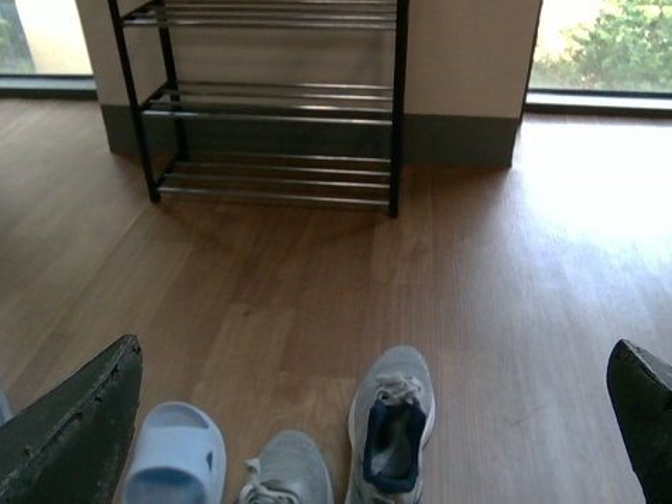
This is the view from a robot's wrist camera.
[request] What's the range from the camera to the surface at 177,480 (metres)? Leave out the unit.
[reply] 0.578
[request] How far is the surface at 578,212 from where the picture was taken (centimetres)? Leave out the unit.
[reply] 112.4
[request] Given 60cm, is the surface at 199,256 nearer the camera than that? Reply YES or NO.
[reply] NO.
